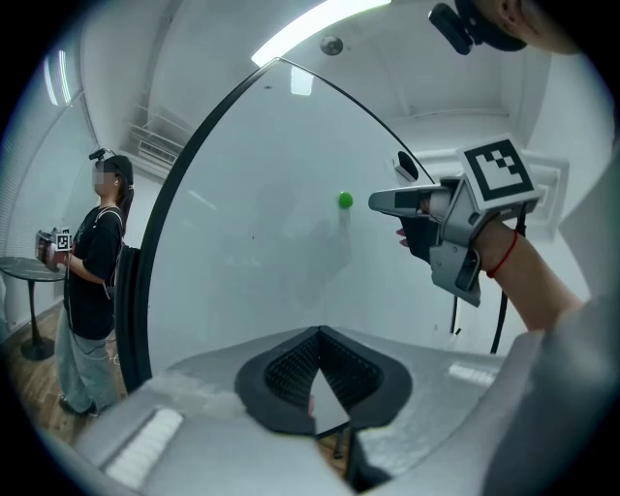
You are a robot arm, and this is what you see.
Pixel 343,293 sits 22.5 centimeters from the camera.
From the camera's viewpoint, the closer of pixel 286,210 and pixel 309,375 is pixel 309,375.
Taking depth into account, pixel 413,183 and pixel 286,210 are 49.9 centimeters apart.
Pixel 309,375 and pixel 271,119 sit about 34.0 centimeters from each other.
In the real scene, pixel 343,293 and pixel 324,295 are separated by 3.7 centimeters, point to point.
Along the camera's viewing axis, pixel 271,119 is 19.7 centimeters out.
